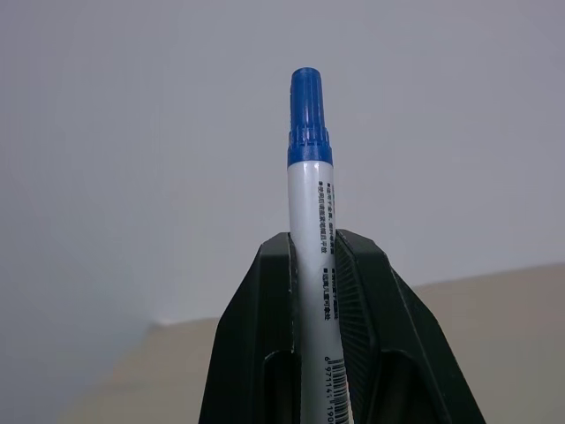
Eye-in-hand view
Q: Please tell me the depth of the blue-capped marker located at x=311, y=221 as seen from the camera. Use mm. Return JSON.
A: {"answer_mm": 93}
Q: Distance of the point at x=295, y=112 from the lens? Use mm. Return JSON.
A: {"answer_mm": 103}
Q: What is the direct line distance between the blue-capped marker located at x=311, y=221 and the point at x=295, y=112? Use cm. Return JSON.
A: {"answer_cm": 3.4}
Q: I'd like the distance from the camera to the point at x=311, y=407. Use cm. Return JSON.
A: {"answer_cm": 8.6}
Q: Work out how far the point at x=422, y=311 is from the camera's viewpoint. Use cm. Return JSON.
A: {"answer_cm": 6.5}
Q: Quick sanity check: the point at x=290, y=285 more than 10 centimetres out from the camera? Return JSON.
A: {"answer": false}
